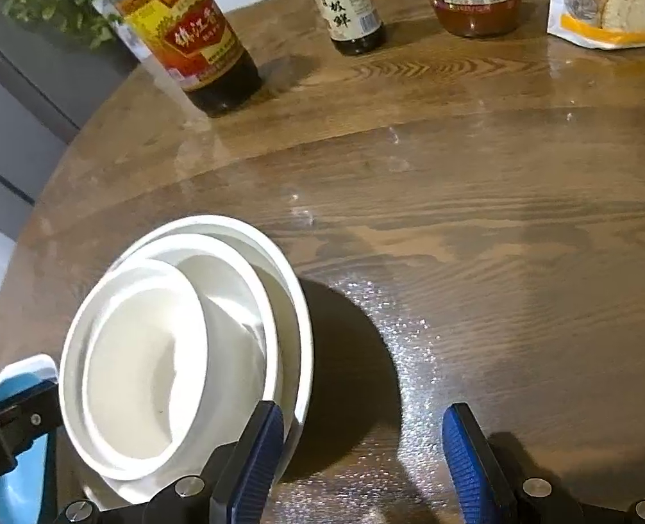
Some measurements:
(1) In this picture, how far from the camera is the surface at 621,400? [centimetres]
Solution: 12.3 centimetres from the camera.
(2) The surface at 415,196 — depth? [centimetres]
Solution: I'd say 20.8 centimetres.
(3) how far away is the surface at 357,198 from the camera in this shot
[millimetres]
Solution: Depth: 221 millimetres.
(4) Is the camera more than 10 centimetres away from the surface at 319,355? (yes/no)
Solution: yes
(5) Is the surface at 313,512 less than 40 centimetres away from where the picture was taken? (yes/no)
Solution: yes
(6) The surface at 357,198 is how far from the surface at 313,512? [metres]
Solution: My estimate is 0.165 metres.
